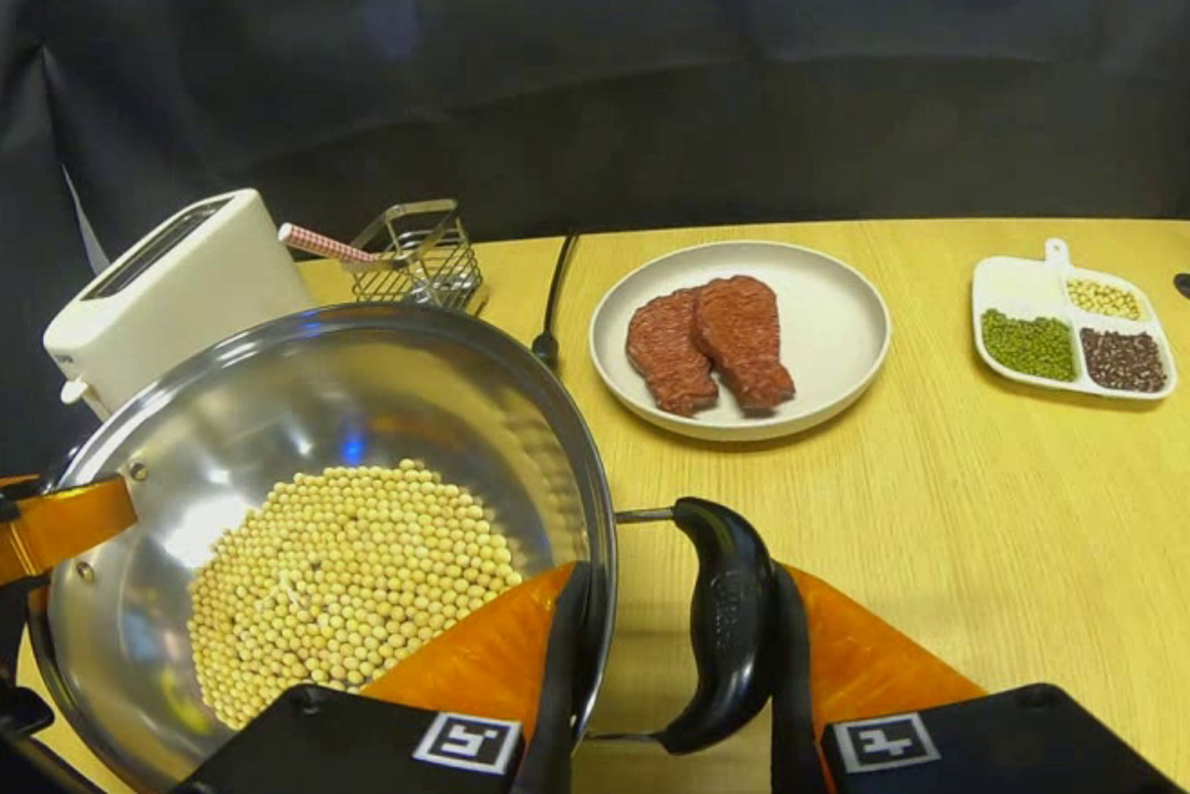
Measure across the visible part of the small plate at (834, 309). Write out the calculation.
True size ≈ 20.5 cm
Opposite edges: (591, 341), (888, 341)
Size in pixels = 888 − 591 = 297 px
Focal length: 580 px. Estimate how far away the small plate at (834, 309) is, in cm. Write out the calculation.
Depth = focal length × true size ÷ size in pixels = 580 × 20.5 ÷ 297 = 40.0 cm
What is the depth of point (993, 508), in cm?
27.5
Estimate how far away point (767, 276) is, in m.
0.473
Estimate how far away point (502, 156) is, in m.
0.551
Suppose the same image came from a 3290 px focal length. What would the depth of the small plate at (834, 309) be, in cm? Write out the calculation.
Depth = focal length × true size ÷ size in pixels = 3290 × 20.5 ÷ 297 = 227.1 cm
